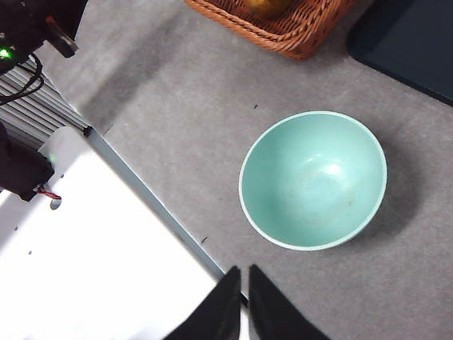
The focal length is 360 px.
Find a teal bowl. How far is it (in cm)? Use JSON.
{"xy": [313, 174], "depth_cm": 34.3}
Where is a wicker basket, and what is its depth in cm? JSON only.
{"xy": [299, 31], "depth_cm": 33.4}
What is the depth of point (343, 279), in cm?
30.6
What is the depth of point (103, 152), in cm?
47.1
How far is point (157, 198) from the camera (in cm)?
40.9
